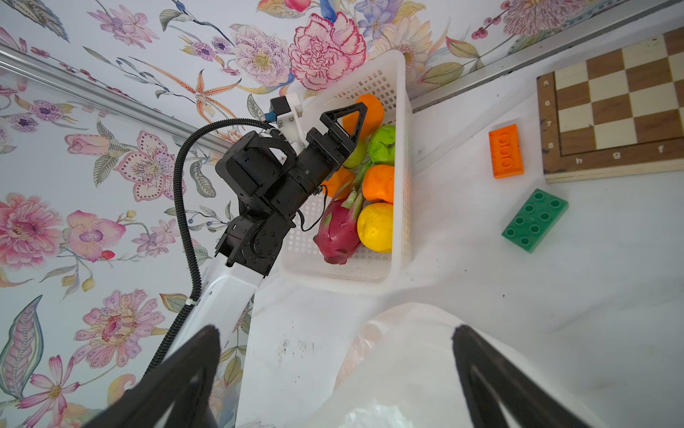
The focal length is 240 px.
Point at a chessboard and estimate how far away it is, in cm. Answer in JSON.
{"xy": [610, 103], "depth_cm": 24.3}
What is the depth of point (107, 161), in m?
0.55
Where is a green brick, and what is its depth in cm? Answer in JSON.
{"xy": [534, 218], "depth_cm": 27.3}
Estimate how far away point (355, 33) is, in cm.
37.8
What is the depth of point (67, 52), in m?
0.46
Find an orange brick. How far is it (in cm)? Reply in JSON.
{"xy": [505, 150], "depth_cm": 31.9}
